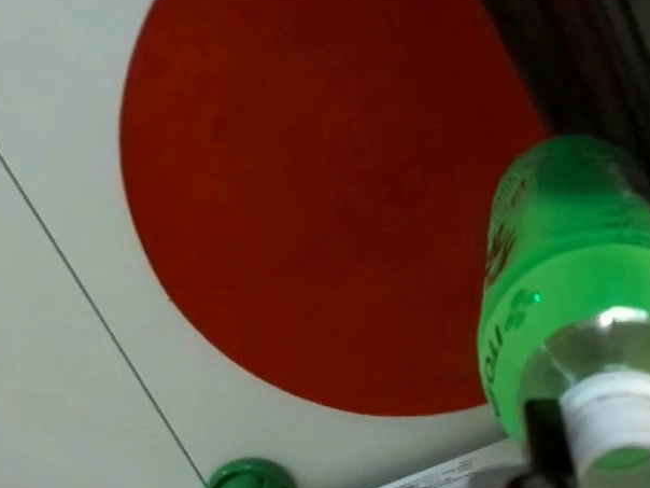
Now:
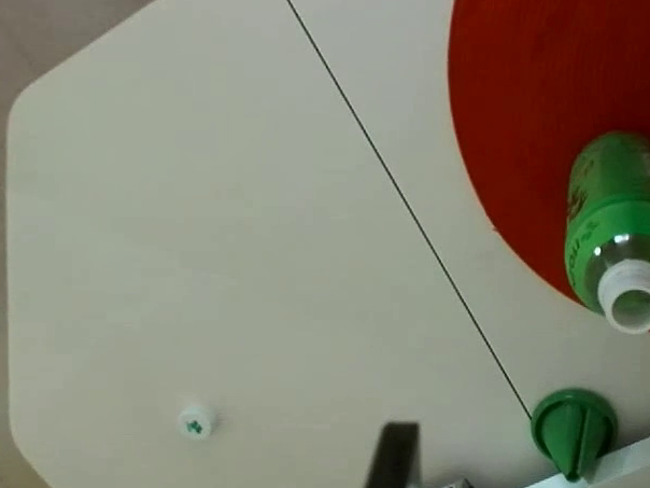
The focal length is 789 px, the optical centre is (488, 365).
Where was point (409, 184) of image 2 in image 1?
[70, 245]
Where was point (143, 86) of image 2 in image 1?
out of view
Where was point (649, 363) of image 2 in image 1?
[329, 436]
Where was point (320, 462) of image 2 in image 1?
out of view
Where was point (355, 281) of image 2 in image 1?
[2, 340]
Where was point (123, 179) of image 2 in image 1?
out of view
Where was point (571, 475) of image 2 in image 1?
out of view
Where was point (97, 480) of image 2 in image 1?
out of view
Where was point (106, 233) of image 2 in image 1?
out of view
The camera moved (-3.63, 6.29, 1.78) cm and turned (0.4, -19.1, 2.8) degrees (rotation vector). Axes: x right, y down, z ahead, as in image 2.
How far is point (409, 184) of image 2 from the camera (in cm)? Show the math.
Match in image 1: (70, 245)
Lens distortion: small
Without the rotation = (70, 245) rotated by (-0.4, 19.1, -2.8) degrees = (361, 275)
Shift in y = 275 - 184 = 91 px
Pixels from centre = 275 - 365 = -90 px
Depth = (focal length * move down - pixels from centre * move ahead) / shift = (789 * 6.29 - (-90) * 1.78) / 91 = (4962.81 - (-160.2)) / 91 = 5123.01 / 91 = 56.3 cm
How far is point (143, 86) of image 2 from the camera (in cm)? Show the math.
Match in image 1: out of view, so can't triangulate
Depth ≈ 55.0 cm
